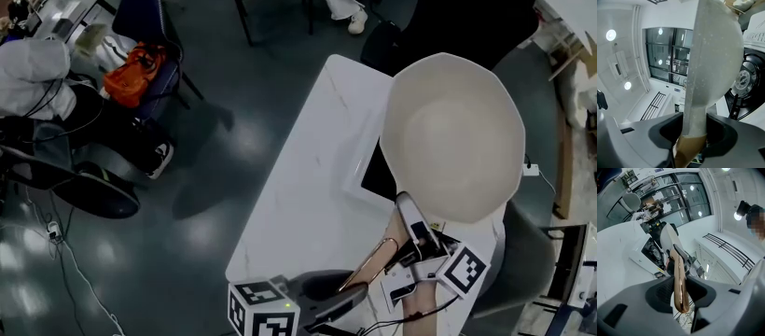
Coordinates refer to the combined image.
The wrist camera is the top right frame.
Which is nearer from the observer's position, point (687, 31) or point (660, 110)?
point (687, 31)

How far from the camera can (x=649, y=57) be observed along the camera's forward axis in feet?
12.459

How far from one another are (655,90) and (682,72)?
3.145m

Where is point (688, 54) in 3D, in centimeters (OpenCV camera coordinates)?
(32.4, -150.5, 275.6)

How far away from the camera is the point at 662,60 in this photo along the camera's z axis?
11.681ft

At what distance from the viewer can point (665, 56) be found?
130.55 inches

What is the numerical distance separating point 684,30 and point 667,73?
2.695 m

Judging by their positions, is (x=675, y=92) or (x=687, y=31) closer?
(x=687, y=31)

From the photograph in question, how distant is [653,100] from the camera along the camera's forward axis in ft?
14.715

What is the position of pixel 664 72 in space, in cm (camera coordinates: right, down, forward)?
(-118.4, -78.4, 415.5)

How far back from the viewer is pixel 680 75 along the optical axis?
3.689m

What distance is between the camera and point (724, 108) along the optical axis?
0.869 ft

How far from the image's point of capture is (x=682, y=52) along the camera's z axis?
2.821 m

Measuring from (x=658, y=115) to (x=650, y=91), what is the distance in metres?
2.446

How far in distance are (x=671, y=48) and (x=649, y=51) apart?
1712mm

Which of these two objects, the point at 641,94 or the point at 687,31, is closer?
the point at 687,31

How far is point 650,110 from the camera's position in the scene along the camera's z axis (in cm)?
399.1
